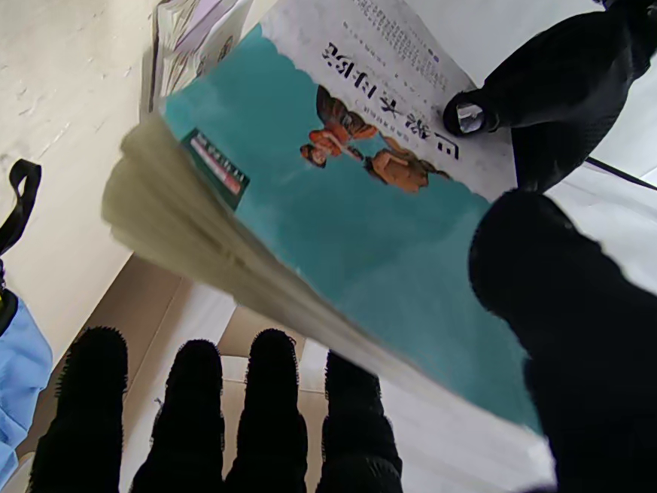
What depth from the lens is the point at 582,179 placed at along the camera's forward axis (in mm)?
1066

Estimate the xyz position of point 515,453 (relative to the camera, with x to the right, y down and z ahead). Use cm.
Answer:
(25.9, 28.9, 60.8)

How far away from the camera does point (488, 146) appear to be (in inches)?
9.79

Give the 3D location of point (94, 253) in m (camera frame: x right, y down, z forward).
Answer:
(-0.237, 0.007, 0.390)

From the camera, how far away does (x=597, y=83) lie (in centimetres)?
23.7

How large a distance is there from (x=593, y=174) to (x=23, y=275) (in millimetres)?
1203

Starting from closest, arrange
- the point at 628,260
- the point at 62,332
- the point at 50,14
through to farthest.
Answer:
1. the point at 50,14
2. the point at 62,332
3. the point at 628,260

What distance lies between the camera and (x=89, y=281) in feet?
1.34

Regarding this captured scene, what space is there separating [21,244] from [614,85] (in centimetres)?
37.3

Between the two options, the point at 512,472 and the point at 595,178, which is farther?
the point at 595,178

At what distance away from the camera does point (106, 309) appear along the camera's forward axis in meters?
0.55

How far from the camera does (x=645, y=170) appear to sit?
1.11 metres

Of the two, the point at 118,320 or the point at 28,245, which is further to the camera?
the point at 118,320

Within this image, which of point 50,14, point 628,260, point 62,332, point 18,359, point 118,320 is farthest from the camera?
point 628,260

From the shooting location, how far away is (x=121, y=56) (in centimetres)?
28.0

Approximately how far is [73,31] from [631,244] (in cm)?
107.5

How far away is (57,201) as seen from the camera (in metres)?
0.28

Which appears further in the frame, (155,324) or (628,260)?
(628,260)

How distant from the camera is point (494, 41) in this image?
99.9 centimetres

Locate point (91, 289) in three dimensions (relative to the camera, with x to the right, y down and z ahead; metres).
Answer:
(-0.260, 0.047, 0.422)

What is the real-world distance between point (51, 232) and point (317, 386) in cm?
39.6

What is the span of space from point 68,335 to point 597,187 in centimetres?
114.2

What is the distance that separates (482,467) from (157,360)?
46.3cm
